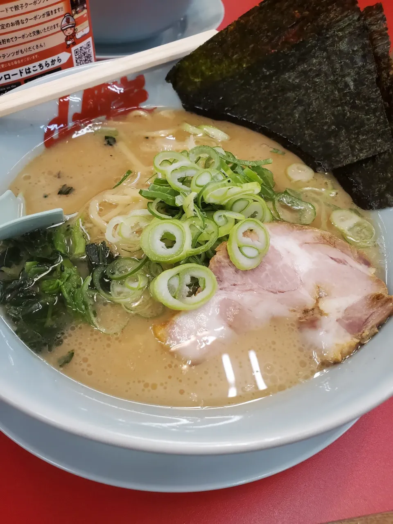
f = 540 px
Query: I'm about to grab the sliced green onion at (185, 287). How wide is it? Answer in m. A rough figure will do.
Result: 0.02 metres
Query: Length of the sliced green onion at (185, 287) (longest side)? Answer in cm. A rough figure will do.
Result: 3 centimetres
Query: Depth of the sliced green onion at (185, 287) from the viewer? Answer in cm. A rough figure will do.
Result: 22 centimetres
